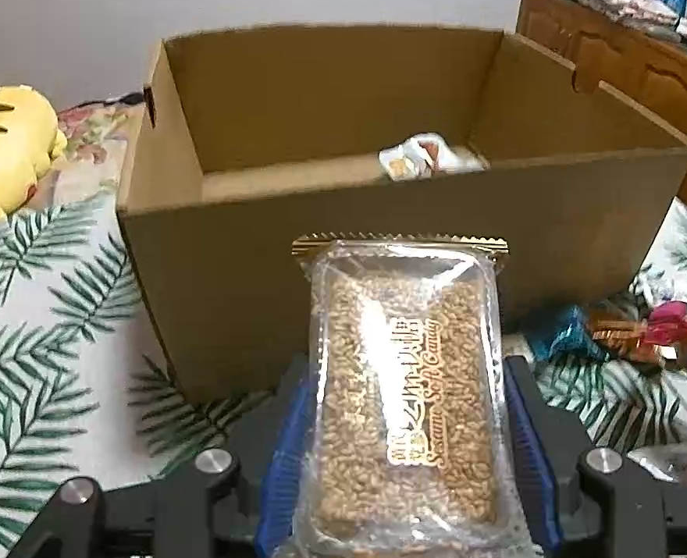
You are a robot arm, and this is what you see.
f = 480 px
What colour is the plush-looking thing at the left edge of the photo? It is yellow.
So which is further, pixel (630,120) or the spot near (426,154)? The spot near (426,154)
Measure the spot near (426,154) to the open cardboard box near (248,272), straight line. No need to be exact. 26 cm
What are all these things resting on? A white cloth with green leaf prints
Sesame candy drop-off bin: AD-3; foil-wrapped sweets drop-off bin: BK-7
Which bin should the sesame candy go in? Bin AD-3
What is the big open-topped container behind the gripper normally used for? It is normally used for storing or shipping things.
